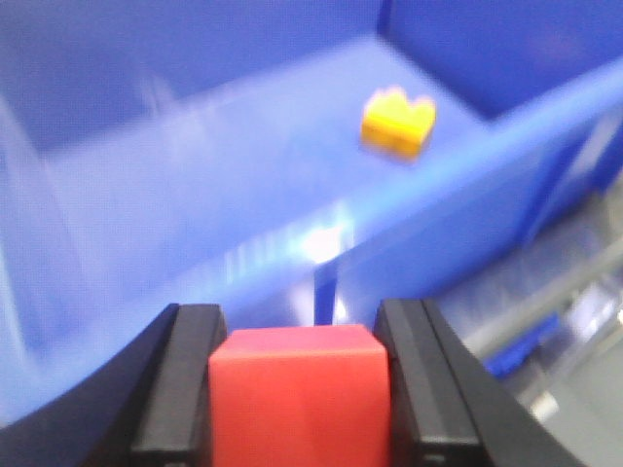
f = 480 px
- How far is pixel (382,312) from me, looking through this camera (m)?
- About 0.110 metres.
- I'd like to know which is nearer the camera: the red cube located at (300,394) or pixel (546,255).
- That's the red cube located at (300,394).
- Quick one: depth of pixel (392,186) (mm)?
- 200 millimetres, roughly.
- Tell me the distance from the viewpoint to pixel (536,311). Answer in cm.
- Its depth is about 36.1 centimetres.
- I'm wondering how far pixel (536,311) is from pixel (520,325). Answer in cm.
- About 1.8 centimetres apart.
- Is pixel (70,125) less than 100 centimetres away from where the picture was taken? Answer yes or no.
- yes
